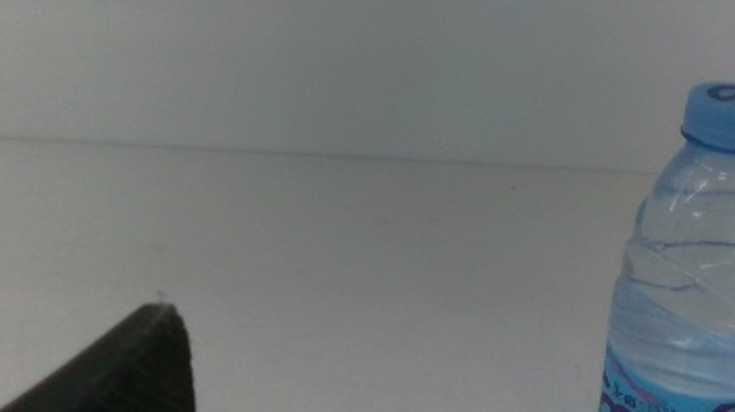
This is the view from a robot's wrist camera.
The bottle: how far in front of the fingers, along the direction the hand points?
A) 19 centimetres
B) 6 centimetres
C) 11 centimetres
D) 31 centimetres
A) 19 centimetres
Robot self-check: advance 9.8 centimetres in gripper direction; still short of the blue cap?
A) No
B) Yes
B) Yes
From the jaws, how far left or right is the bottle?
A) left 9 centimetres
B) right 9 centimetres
B) right 9 centimetres
